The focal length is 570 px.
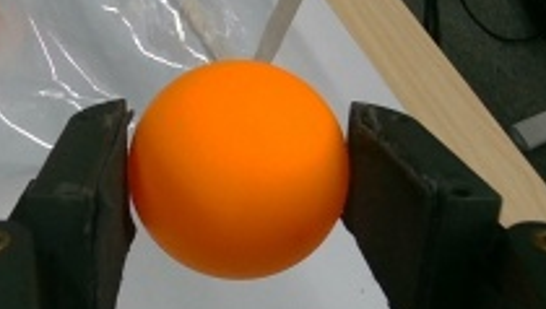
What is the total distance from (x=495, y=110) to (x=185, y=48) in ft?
4.063

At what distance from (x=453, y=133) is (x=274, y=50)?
0.203 m

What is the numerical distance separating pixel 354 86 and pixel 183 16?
0.130m

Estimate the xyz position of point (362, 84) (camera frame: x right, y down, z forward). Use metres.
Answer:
(0.062, -0.050, 0.412)

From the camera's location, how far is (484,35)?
1.573 m

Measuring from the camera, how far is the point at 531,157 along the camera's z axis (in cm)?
142.3

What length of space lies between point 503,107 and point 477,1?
1.144ft

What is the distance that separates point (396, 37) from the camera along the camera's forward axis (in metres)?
0.480

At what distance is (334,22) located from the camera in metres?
0.431

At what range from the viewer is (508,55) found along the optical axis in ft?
5.151

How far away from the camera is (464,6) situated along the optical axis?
1599 millimetres

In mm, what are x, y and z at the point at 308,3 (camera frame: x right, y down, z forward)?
(26, -115, 430)

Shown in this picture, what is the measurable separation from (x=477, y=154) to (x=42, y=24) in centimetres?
32.6

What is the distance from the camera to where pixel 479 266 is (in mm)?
76

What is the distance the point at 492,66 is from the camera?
1525 mm

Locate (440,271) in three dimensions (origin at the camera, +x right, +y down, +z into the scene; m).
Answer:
(0.021, 0.015, 0.077)

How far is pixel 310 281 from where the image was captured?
32.6 centimetres
